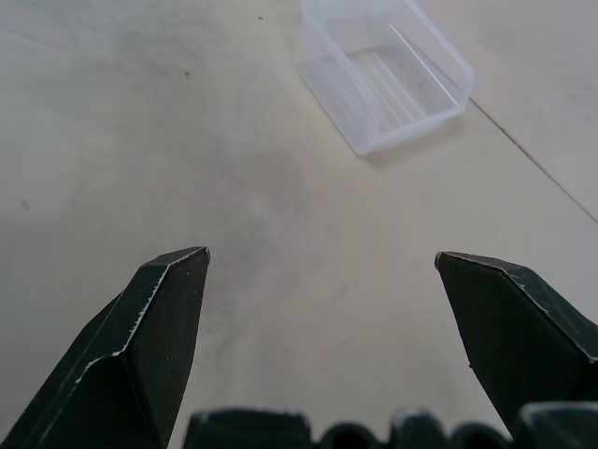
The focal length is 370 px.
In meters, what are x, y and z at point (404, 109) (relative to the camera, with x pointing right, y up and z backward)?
(0.084, 0.088, -0.283)

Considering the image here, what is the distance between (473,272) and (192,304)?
0.067m

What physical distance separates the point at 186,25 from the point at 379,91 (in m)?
0.149

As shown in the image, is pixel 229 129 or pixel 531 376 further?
pixel 229 129

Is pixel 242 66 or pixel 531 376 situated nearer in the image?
pixel 531 376

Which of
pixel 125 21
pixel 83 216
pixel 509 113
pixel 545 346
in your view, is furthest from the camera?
pixel 509 113

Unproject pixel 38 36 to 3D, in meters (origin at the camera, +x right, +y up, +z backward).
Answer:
(-0.149, 0.110, -0.213)

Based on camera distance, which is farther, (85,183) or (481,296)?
(85,183)

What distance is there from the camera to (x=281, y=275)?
0.193 m

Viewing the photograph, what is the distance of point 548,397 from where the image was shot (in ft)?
0.206

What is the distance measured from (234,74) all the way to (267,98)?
2.9 centimetres

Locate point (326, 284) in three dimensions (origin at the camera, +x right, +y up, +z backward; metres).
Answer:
(0.017, -0.032, -0.198)

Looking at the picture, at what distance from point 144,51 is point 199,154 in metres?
0.085

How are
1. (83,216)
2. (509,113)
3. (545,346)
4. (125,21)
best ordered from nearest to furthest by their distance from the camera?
(545,346)
(83,216)
(125,21)
(509,113)

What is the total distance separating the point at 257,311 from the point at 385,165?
0.138m

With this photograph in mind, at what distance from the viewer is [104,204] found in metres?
0.180

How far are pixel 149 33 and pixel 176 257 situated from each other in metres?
0.218

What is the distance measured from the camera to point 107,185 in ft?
0.607

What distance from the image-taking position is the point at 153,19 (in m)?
0.249

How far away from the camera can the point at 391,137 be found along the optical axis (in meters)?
0.254

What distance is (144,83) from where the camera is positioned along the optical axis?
0.729 feet

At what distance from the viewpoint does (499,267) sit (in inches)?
3.00

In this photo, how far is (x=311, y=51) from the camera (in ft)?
0.868
